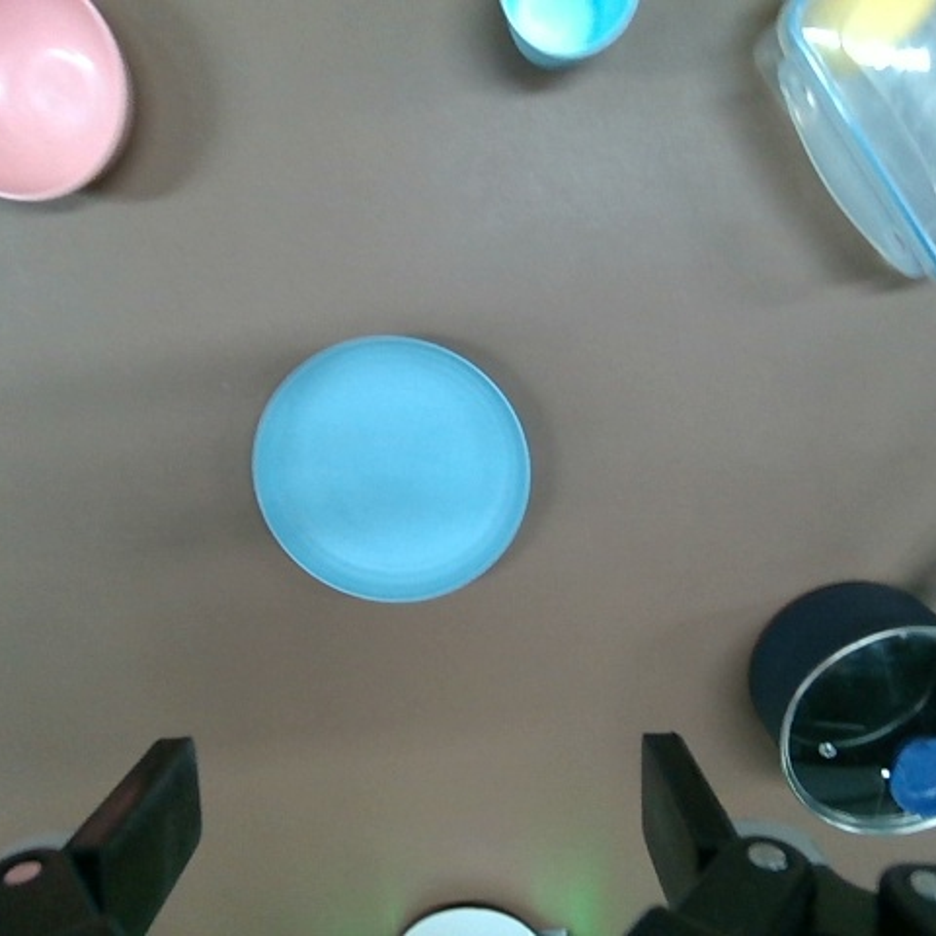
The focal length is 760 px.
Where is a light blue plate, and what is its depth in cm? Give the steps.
Pixel: (392, 453)
Opposite edges: (254, 468), (529, 468)
Span in pixels = 529 - 254 = 275 px
Real span ~ 20.4 cm
Depth = focal length * real span / span in pixels = 760 * 20.4 / 275 = 56.4 cm
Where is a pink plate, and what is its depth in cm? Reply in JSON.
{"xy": [10, 88], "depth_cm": 48.2}
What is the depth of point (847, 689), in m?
0.57
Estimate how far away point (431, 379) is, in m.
0.55
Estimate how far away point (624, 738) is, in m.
0.64
